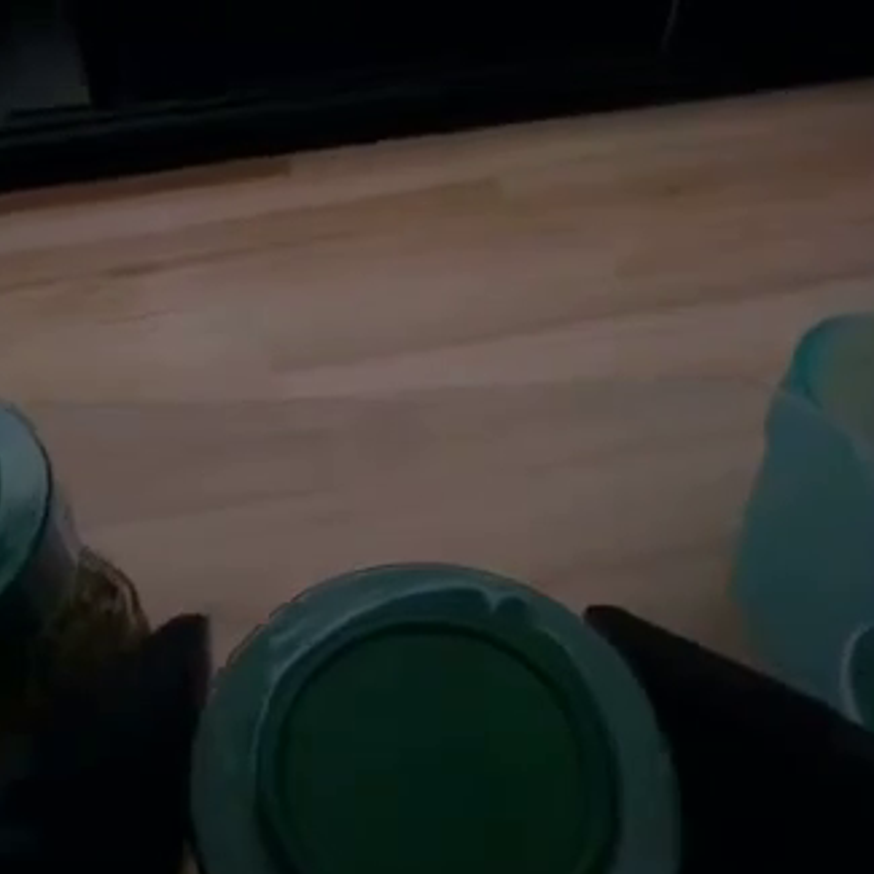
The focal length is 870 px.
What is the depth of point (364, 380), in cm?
28.0
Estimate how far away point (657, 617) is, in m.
0.223
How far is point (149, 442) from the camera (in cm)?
26.7
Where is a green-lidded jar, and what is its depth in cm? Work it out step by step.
Position in the image: (426, 767)
Edges: (192, 766), (673, 766)
Size in pixels = 673 - 192 = 481 px
Real size ≈ 4.4 cm
Distance from the camera = focal length * real size / size in pixels = 870 * 4.4 / 481 = 8.0 cm
